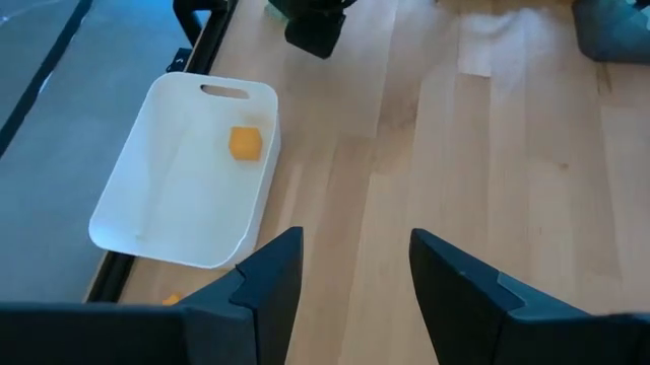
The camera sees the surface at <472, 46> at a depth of 47.5 centimeters.
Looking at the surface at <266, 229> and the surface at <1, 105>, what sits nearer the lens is the surface at <266, 229>.
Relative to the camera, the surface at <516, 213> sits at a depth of 38.0 centimeters.
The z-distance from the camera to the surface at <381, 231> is 37.6 centimeters.
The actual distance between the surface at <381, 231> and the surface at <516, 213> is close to 15.9 centimeters.
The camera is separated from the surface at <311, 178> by 40.4 centimeters.
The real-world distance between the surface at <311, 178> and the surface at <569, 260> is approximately 30.4 centimeters.
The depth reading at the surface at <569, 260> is 35.9 centimeters.
